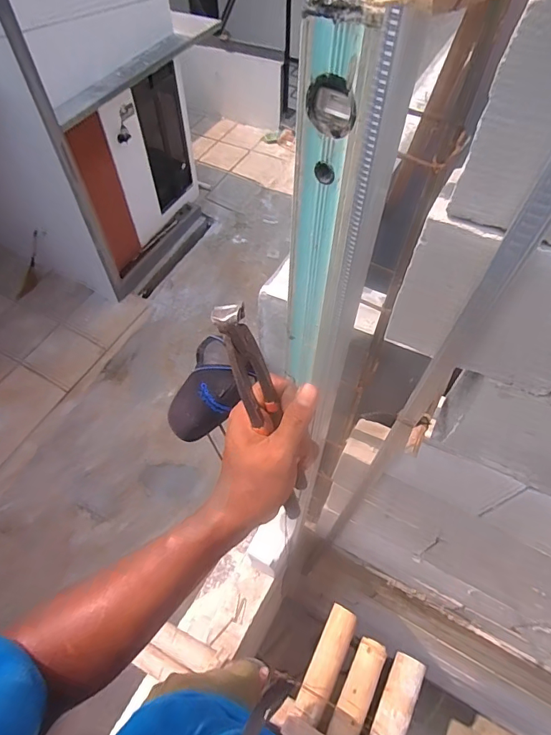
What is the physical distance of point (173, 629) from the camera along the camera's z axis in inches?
54.48

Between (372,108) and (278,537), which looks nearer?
(372,108)

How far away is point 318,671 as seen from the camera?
4.127ft

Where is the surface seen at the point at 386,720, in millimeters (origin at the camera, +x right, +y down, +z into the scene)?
(302, 965, 1190)

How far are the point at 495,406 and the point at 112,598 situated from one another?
1.704ft

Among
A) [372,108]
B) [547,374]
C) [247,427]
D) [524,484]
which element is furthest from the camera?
[524,484]

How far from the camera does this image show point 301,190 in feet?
1.232

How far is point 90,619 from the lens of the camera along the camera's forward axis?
357 millimetres

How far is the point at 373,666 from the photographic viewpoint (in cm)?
126.1

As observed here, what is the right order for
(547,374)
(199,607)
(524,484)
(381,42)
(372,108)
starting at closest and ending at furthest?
(381,42) < (372,108) < (547,374) < (524,484) < (199,607)

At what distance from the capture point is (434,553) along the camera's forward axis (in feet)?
3.739

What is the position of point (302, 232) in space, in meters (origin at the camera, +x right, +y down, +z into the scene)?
(0.025, -0.126, 0.412)

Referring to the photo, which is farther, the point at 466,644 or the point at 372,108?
the point at 466,644

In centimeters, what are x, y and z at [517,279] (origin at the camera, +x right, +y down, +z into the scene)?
(23.6, -8.6, 43.7)

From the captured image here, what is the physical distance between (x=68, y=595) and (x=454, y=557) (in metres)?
0.980

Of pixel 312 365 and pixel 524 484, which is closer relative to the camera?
pixel 312 365

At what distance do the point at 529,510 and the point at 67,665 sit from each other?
734 millimetres

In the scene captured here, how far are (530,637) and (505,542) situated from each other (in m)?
0.586

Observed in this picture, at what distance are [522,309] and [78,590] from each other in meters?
0.515

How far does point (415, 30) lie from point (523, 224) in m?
0.200

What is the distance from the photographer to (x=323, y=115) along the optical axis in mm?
324

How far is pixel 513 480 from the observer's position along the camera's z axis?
723mm

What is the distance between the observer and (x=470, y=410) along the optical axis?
63.8 cm
